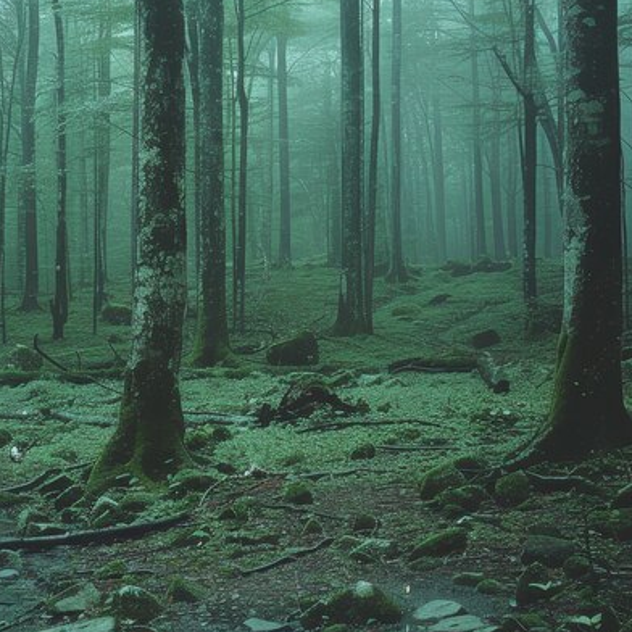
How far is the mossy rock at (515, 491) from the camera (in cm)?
582.0
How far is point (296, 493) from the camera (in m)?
6.523
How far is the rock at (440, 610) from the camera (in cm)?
420.3
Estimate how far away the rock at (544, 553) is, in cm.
465.6
